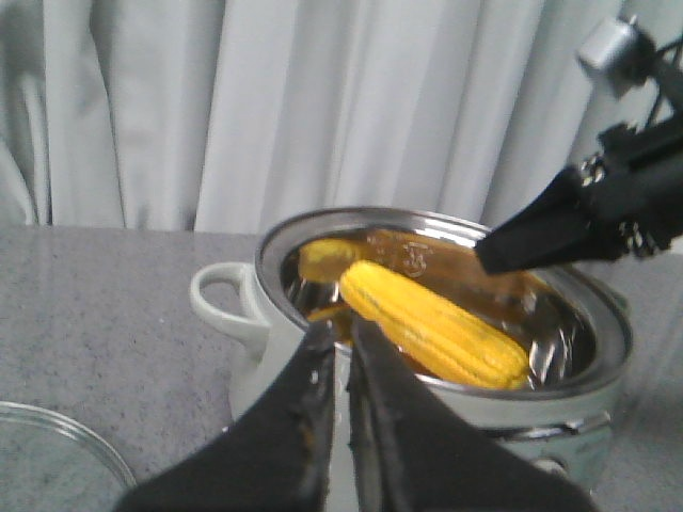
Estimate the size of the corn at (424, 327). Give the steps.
True size ≈ 15.7 cm
Edges: (340, 277), (519, 383)
Size in pixels = √((519 − 340)² + (383 − 277)²) = 208 px
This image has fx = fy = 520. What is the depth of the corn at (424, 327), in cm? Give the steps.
Distance = focal length × true size ÷ size in pixels = 520 × 15.7 ÷ 208 = 39.2 cm
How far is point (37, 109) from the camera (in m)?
0.57
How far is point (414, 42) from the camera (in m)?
0.61
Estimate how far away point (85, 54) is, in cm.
54.1
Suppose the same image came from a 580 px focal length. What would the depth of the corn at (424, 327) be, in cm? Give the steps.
Distance = focal length × true size ÷ size in pixels = 580 × 15.7 ÷ 208 = 43.8 cm
